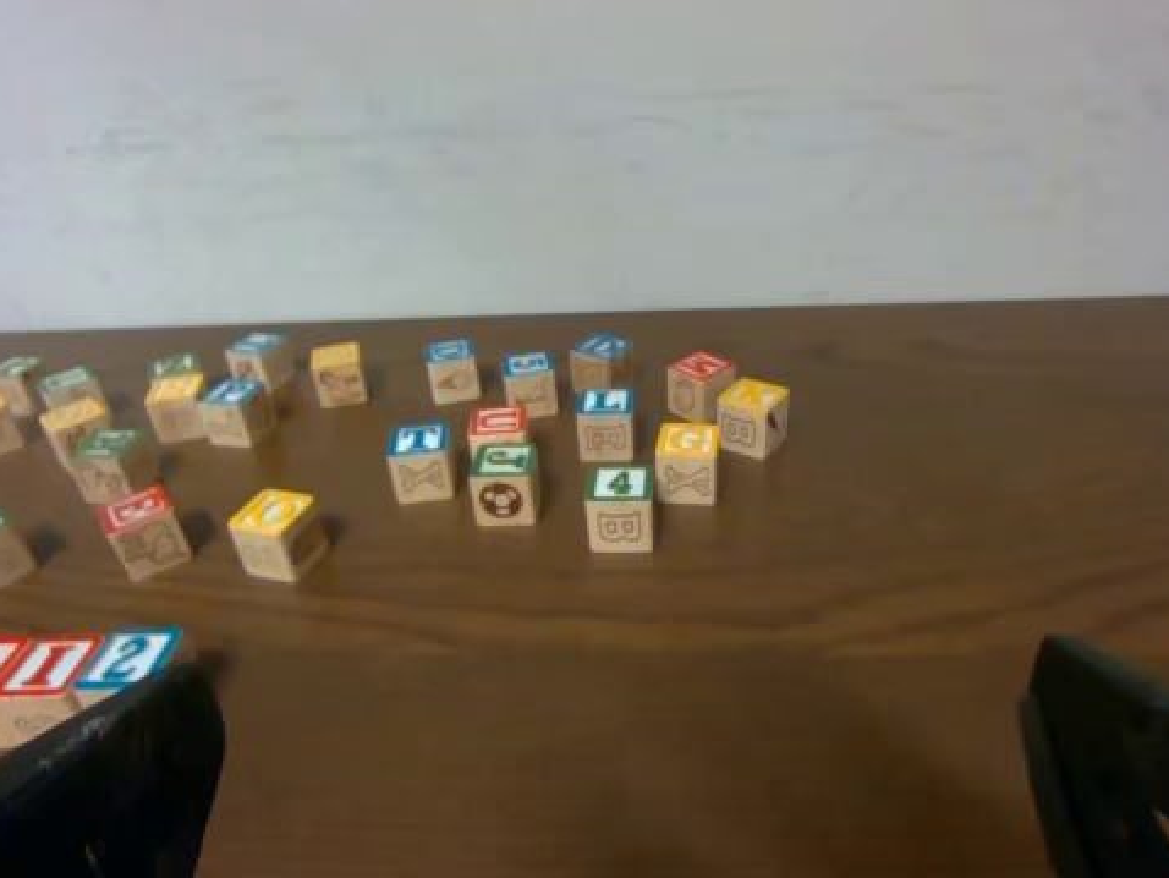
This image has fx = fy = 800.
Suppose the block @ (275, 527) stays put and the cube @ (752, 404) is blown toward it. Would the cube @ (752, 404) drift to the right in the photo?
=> No
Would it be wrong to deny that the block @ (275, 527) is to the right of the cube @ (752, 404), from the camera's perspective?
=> No
